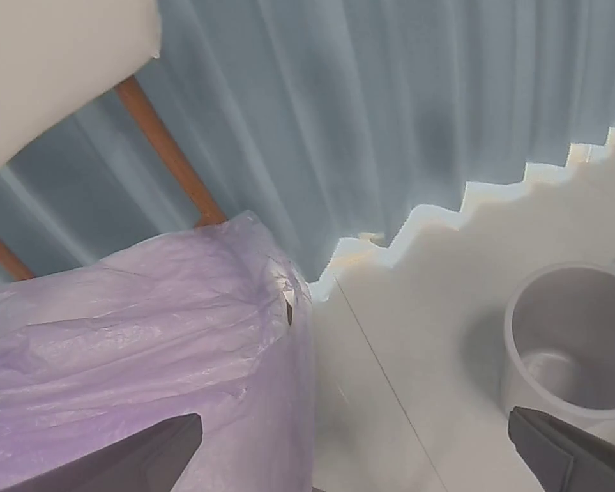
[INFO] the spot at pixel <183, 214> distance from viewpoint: 0.603m
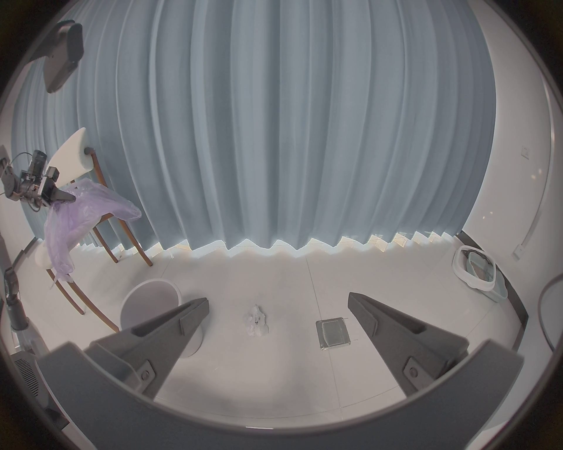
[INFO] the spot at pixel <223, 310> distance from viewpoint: 0.566m
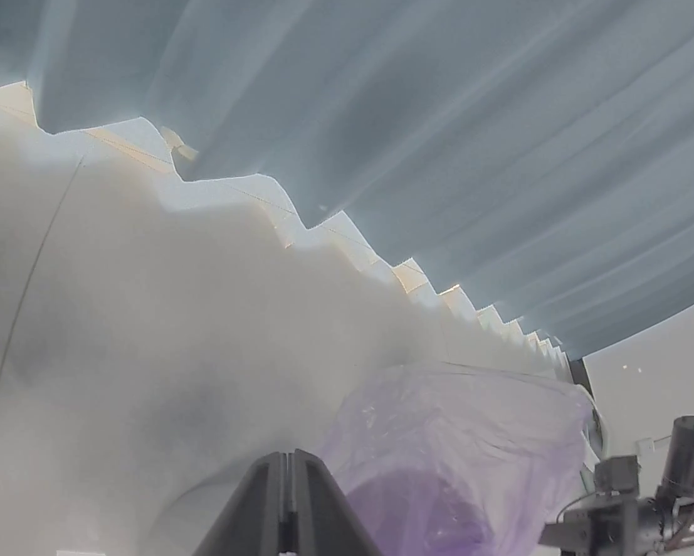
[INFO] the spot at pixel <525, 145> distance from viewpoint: 0.481m
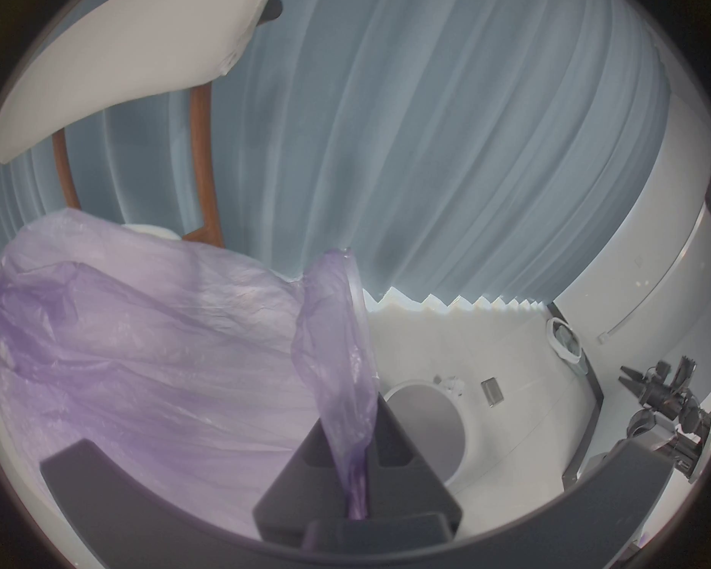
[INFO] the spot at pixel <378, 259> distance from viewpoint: 0.711m
